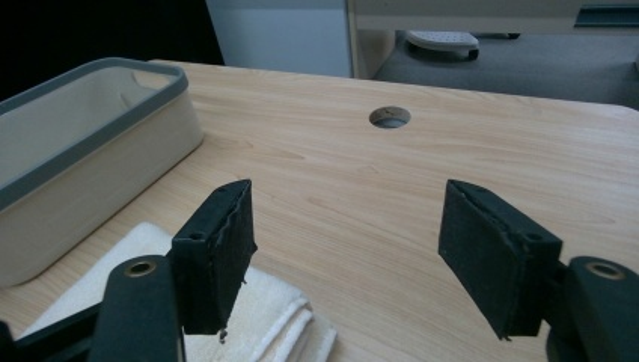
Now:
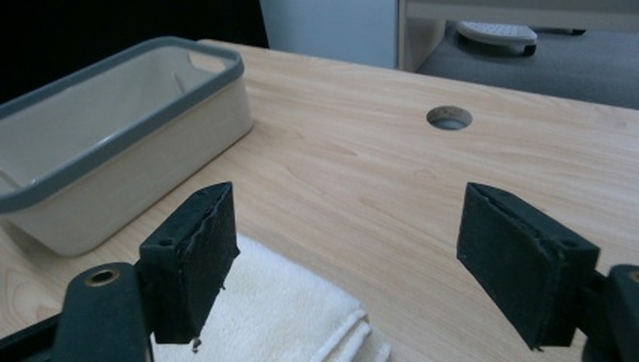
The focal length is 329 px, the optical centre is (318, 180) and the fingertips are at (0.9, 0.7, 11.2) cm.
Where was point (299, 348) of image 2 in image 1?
[243, 341]
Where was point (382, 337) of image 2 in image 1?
[327, 324]
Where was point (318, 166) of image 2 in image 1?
[268, 172]
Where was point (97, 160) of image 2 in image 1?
[36, 181]
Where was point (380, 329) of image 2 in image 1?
[327, 318]
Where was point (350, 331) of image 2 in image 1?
[291, 319]
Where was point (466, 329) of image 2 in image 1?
[407, 308]
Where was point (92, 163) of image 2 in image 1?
[29, 184]
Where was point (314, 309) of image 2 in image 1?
[256, 303]
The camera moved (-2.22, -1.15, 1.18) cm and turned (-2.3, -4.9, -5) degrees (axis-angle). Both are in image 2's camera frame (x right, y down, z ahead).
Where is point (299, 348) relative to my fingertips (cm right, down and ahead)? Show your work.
In image 1: (243, 341)
Lens distortion: small
Corrected for the turn = (243, 341) rotated by (2.3, 4.9, 5) degrees = (261, 317)
Shift in x = 261 − 299 = -38 px
Pixels from centre = 261 − 318 = -57 px
Depth = (focal length × move right − pixels from centre × move ahead) ÷ shift = (329 × (-2.22) − (-57) × 1.18) ÷ (-38) = (-730.38 − (-67.26)) ÷ (-38) = -663.12 ÷ (-38) = 17.5 cm
Right of the camera = (x − centre x) × depth ÷ focal length = (299 − 318) × 17.5 ÷ 329 = -1.0 cm
Down from the camera = (y − centre y) × depth ÷ focal length = (348 − 180) × 17.5 ÷ 329 = 8.9 cm
From the fingertips = (right, down, depth) − fingertips = (-1.0, 8.9, 17.5) − (0.9, 0.7, 11.2) = (-1.9, 8.2, 6.3) cm
If I closed now, would that point be between the fingertips? no
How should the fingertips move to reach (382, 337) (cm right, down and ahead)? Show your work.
In image 1: (327, 324)
Lens distortion: small
Corrected for the turn = (327, 324) rotated by (2.3, 4.9, 5) degrees = (343, 311)
Shift in x = 343 − 382 = -39 px
Pixels from centre = 343 − 318 = 25 px
Depth = (focal length × move right − pixels from centre × move ahead) ÷ shift = (329 × (-2.22) − 25 × 1.18) ÷ (-39) = (-730.38 − 29.5) ÷ (-39) = -759.88 ÷ (-39) = 19.5 cm
Right of the camera = (x − centre x) × depth ÷ focal length = (382 − 318) × 19.5 ÷ 329 = 3.8 cm
Down from the camera = (y − centre y) × depth ÷ focal length = (337 − 180) × 19.5 ÷ 329 = 9.3 cm
From the fingertips = (right, down, depth) − fingertips = (3.8, 9.3, 19.5) − (0.9, 0.7, 11.2) = (2.9, 8.6, 8.3) cm
If I closed now, would that point be between the fingertips? no
